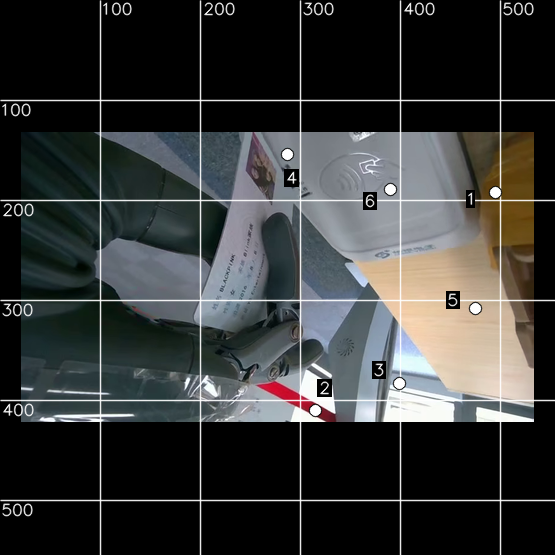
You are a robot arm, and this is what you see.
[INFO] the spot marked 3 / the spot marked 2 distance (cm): 249.8
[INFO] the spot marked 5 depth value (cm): 23.6
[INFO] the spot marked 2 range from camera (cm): 100.8
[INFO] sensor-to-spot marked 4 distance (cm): 12.7
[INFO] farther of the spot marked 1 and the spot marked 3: spot marked 3
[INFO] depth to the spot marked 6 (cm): 12.3
